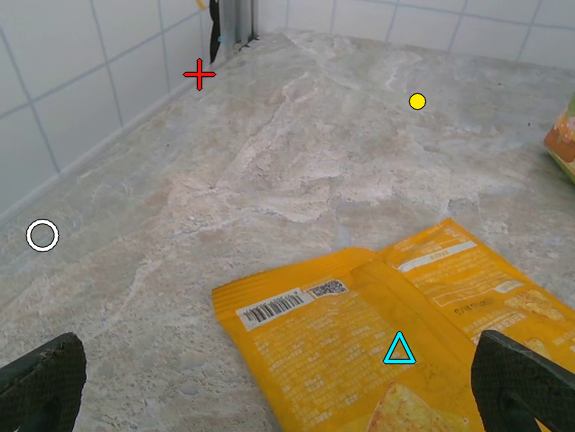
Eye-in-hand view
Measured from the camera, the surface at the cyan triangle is 0.146 metres away.
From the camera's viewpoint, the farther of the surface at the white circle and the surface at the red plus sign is the surface at the red plus sign.
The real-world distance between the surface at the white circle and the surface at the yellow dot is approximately 0.308 metres.
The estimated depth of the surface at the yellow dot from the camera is 0.359 metres.
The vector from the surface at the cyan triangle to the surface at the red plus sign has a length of 0.441 metres.
